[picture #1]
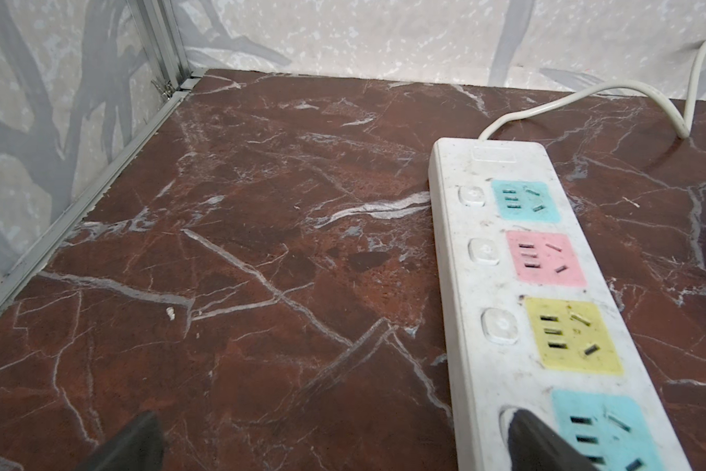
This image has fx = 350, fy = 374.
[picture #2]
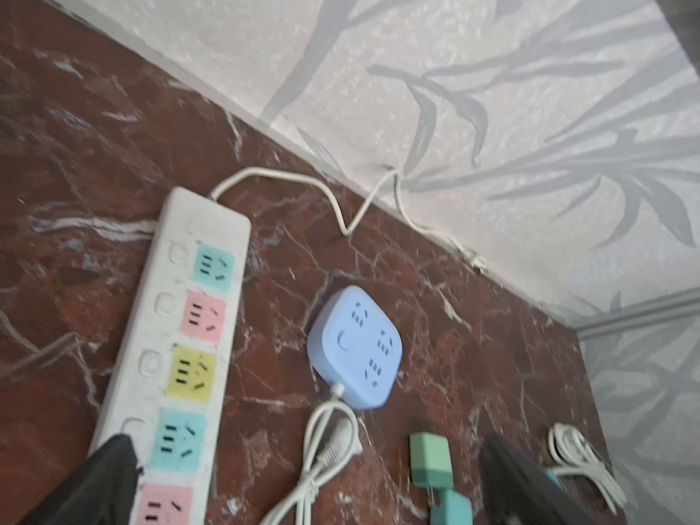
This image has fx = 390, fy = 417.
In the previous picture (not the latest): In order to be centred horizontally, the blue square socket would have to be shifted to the left.
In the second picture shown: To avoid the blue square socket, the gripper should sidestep right.
